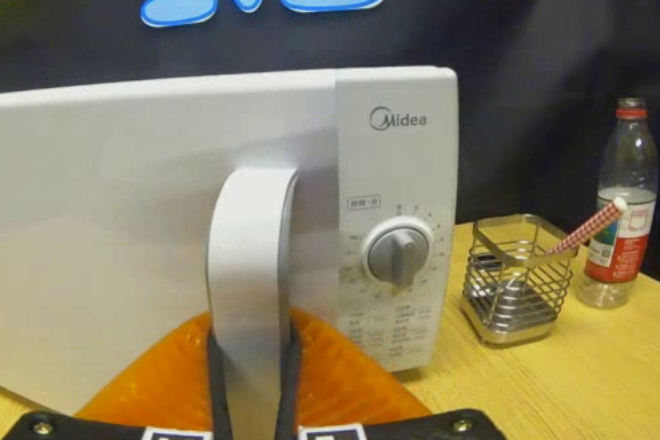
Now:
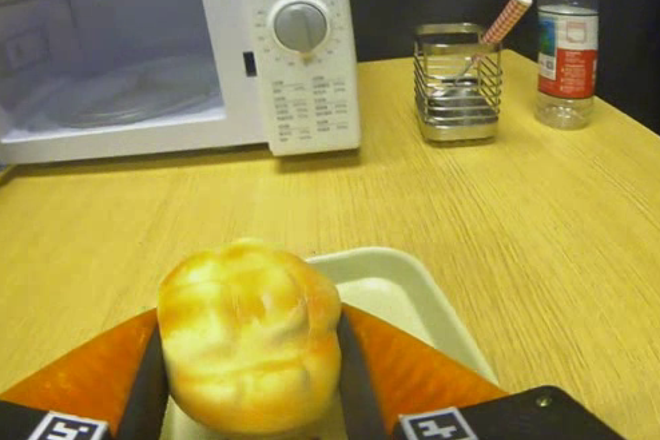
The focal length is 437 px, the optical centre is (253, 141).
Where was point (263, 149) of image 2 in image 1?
hidden
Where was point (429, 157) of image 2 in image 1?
[491, 360]
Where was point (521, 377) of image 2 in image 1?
out of view
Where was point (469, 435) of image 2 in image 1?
on the gripper
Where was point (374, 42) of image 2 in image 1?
hidden
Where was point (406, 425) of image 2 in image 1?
on the gripper
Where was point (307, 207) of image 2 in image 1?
out of view
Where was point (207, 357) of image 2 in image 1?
out of view
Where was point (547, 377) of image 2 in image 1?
out of view
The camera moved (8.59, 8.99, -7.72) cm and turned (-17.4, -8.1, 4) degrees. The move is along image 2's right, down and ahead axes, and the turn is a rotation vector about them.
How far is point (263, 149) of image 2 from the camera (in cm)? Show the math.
Same point in image 1: hidden, so can't triangulate
Estimated depth ≈ 41.0 cm
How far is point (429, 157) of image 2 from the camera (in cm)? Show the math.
Same point in image 1: (491, 360)
Lens distortion: too large to triangulate
Estimated depth ≈ 34.6 cm
